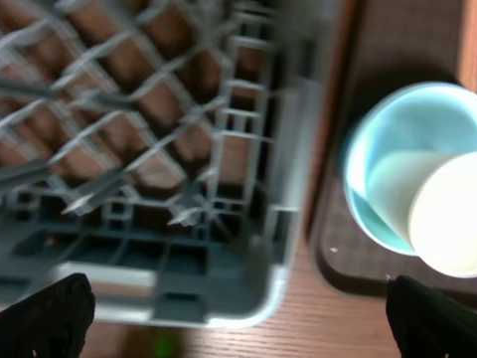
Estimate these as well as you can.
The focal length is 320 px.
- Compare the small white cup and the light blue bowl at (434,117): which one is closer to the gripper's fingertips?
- The small white cup.
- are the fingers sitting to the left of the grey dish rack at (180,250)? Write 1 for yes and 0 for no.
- 0
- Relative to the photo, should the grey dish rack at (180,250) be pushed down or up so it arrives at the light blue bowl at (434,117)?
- Up.
